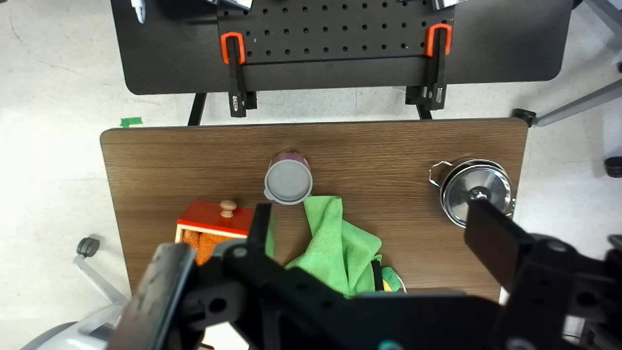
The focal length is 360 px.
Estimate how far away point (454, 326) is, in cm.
8.5
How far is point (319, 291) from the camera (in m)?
0.09
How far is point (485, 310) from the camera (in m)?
0.09
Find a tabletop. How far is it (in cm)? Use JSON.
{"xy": [194, 165], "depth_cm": 53.9}
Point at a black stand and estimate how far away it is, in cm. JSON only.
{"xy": [339, 77], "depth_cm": 50.4}
